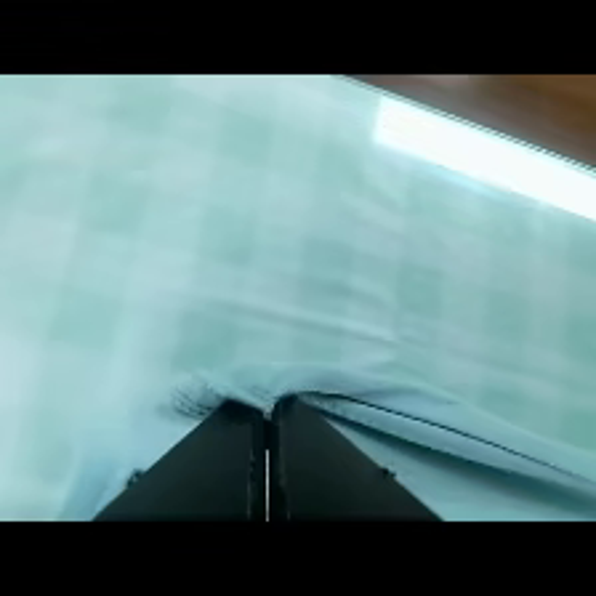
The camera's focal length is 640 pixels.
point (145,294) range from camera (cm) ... 42.3
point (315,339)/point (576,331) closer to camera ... point (315,339)
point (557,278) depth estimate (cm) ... 53.3
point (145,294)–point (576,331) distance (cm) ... 34.9
